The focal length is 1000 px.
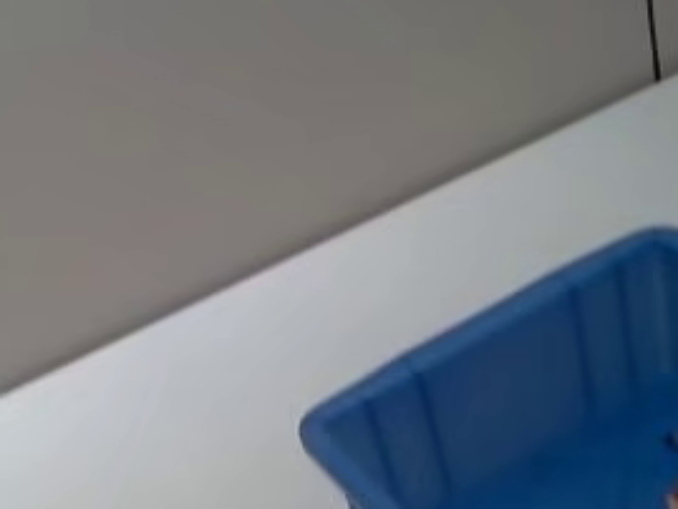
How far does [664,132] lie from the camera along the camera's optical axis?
634 mm

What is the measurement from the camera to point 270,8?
0.575 meters

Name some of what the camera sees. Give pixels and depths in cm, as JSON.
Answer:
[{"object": "box", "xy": [502, 361], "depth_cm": 39.9}]

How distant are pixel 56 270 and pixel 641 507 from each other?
1.138ft

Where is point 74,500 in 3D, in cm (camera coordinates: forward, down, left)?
(45.9, 11.7, 12.6)

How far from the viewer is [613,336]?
0.424m

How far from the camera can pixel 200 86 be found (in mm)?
571

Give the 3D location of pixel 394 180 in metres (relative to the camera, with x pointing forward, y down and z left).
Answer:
(0.650, -0.047, -0.034)

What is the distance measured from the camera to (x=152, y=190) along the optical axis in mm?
579

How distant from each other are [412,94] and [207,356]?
0.217m

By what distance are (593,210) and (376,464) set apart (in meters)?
0.254

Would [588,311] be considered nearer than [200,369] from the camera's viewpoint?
Yes

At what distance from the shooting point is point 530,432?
0.417 metres

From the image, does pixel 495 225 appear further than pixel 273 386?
Yes

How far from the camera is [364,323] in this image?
532 millimetres

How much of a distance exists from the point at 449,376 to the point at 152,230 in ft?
0.846

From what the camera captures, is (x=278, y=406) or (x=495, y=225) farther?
(x=495, y=225)

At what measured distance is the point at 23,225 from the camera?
551 mm
